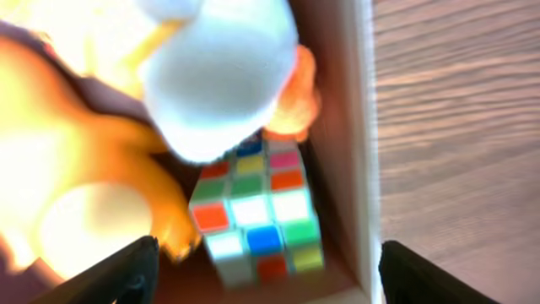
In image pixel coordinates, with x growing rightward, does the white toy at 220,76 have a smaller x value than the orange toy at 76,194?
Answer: No.
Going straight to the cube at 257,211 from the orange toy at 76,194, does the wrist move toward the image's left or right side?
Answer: Right.
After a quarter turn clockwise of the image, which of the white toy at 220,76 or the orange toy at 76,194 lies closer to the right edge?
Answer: The white toy.
